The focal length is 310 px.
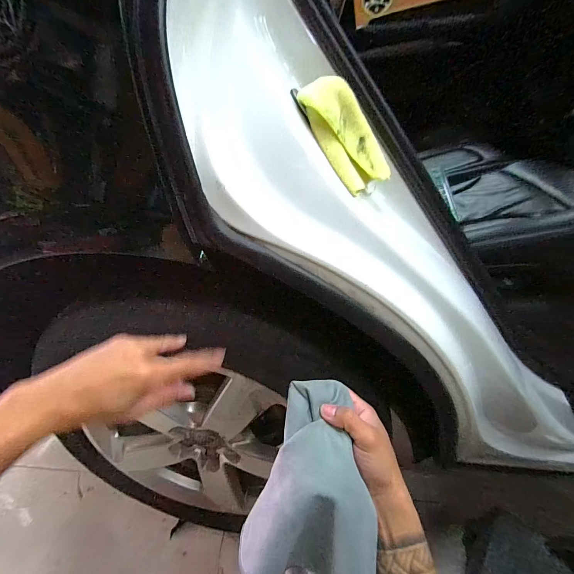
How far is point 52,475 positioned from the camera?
37.18 inches

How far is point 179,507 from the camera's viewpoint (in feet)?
2.417

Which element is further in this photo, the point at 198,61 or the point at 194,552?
the point at 194,552

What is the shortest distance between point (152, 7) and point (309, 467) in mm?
424

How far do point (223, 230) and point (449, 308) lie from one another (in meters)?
0.290

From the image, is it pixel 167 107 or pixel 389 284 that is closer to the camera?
pixel 167 107

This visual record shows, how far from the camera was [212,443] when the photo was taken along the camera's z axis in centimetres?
63.9

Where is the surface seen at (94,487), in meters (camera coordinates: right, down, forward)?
(-0.580, 0.606, 0.922)

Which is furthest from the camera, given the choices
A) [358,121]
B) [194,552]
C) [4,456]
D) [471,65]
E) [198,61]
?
[471,65]

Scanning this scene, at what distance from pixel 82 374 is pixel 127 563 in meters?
0.816

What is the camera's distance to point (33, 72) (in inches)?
11.90

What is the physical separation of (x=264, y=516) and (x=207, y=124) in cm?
39.1

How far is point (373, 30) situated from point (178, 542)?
2.198 metres

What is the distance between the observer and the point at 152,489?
0.711 m

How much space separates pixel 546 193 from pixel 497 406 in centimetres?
53.4

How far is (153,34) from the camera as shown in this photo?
0.256m

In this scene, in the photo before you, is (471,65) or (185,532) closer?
(185,532)

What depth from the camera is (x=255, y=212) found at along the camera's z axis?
32.1 cm

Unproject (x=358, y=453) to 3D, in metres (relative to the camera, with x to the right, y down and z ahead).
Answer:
(0.072, 0.167, 0.306)

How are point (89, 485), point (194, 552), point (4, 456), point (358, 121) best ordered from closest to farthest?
point (4, 456), point (358, 121), point (194, 552), point (89, 485)

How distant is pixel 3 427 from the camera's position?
9.05 inches

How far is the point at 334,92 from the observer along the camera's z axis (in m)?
0.328

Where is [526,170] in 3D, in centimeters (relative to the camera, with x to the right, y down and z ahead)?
(66.7, -32.4, 85.1)
